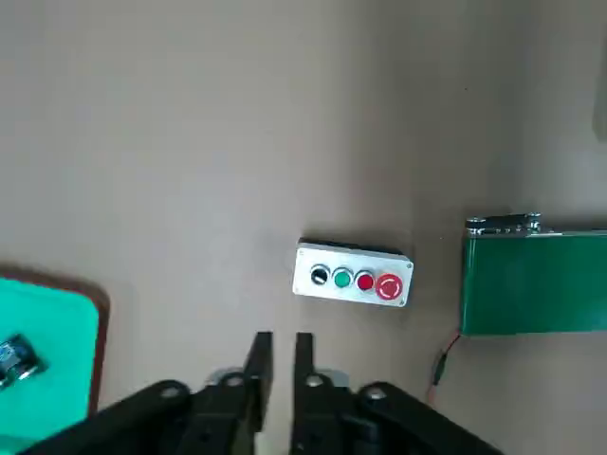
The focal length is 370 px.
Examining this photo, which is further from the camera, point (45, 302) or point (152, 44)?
point (45, 302)

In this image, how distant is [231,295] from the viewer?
0.61 m

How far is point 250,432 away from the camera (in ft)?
0.37

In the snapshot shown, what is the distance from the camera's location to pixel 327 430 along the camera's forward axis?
8.0cm

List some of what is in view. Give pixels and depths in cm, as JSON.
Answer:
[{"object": "control box", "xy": [353, 280], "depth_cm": 53.2}]

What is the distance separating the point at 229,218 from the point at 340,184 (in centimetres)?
18.4

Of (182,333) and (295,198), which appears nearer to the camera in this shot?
(295,198)

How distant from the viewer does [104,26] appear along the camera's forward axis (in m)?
0.53

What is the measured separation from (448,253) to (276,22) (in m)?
0.44

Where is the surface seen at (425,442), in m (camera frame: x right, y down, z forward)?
(0.028, 0.048, 0.084)

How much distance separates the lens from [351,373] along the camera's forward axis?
2.111 ft

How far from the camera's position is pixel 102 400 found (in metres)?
0.65

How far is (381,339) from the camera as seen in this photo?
2.067 feet

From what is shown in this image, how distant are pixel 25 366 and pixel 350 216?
1.954 feet

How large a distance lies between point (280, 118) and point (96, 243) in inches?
14.14

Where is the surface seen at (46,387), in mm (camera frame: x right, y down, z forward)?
(-453, 271, 640)

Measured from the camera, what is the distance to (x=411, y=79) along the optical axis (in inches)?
21.42

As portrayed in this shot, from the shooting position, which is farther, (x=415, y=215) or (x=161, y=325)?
(x=161, y=325)
